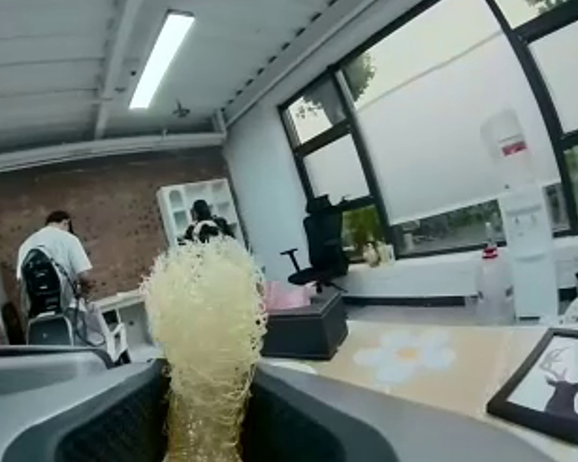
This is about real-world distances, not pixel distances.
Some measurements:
straight-line distance the spot at pixel [140, 212] to the spot at pixel [260, 198]	1.68 m
distance from the spot at pixel [362, 146] to the spot at pixel [115, 157]	3.01 m
camera range to the scrubber at [202, 315]	0.08 m
